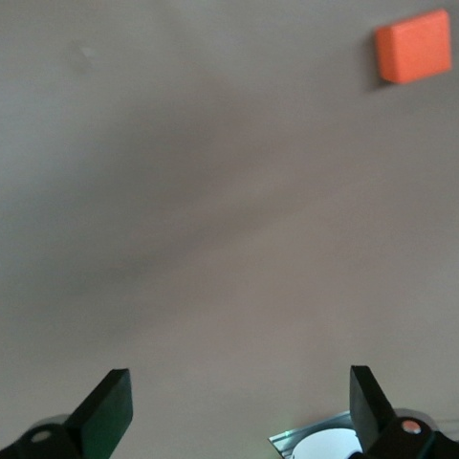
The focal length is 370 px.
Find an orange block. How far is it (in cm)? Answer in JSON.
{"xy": [412, 47], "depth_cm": 33.0}
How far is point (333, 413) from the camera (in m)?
0.641
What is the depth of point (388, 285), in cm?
51.6
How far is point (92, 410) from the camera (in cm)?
11.8
